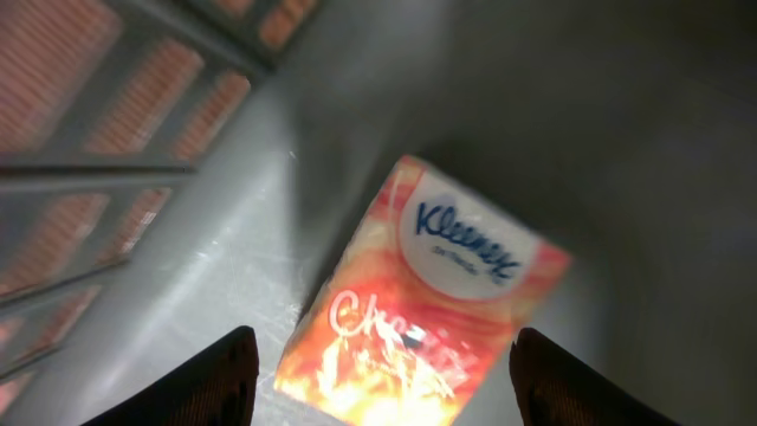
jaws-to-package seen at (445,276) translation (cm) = right: 1.7, up: 1.4 and forward: 1.1
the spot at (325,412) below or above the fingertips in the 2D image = below
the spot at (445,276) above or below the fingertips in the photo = above
